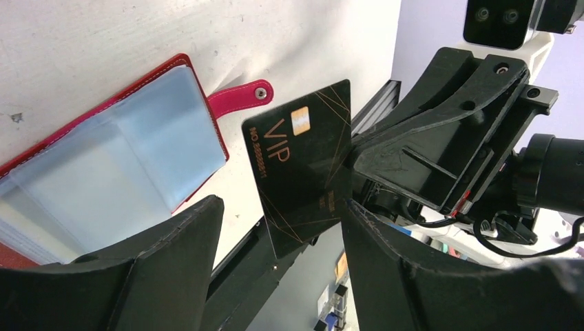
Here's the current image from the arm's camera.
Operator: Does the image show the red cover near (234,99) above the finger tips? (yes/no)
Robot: Yes.
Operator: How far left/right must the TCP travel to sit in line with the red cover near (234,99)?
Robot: 42 mm left, roughly.
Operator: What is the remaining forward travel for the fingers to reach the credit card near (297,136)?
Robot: 10 mm along the approach axis.
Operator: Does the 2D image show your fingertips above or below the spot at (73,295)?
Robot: In the 2D image, the fingertips are above the spot at (73,295).
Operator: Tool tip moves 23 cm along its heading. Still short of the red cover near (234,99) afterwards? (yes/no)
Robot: no
